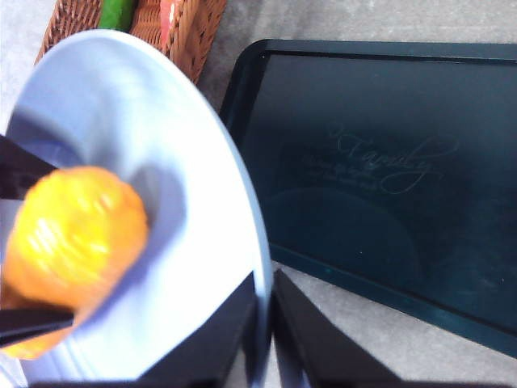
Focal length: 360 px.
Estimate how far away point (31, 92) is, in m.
0.177
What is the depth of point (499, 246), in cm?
19.3
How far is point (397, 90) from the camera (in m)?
0.238
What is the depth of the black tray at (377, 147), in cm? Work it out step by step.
Real span ≈ 16.9 cm
Edge pixels: (368, 42), (368, 297)
Span in the image = 297 - 42 = 255 px
Depth = focal length × real span / span in the image = 360 × 16.9 / 255 = 23.9 cm
